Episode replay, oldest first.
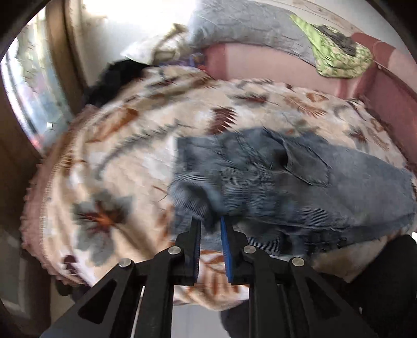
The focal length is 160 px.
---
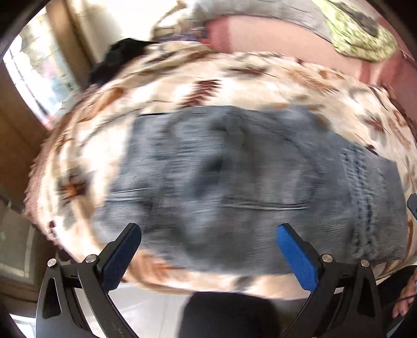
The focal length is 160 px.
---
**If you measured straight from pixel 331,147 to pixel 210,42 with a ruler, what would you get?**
Somewhere around 0.620 metres.

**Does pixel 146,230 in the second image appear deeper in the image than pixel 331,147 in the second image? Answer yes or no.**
No

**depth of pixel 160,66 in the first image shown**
The depth is 0.556 metres.

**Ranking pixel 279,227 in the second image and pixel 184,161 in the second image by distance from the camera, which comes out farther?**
pixel 184,161 in the second image

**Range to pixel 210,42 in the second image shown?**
That's 0.482 metres.

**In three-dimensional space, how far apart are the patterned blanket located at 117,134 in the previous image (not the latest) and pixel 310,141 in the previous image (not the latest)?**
0.404 metres or so.

